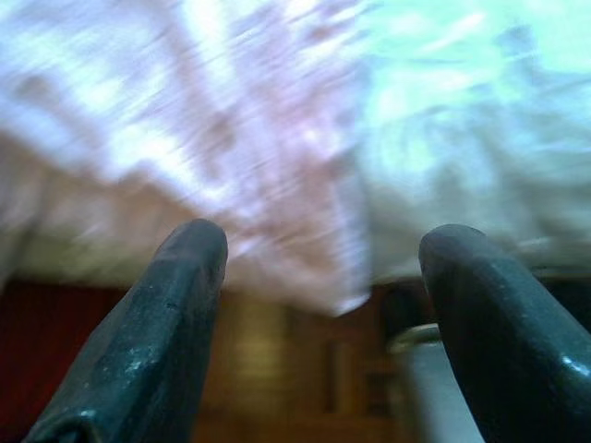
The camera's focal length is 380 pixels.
Compute the depth of the spot at [485, 405] in camera coordinates. No need to be exact. 72 millimetres
How much larger is the depth of the spot at [584, 58] than that of the spot at [516, 292]? No need to be exact. 157 millimetres
Which has the larger distance to the camera, the spot at [198, 128] or the spot at [499, 416]? The spot at [198, 128]
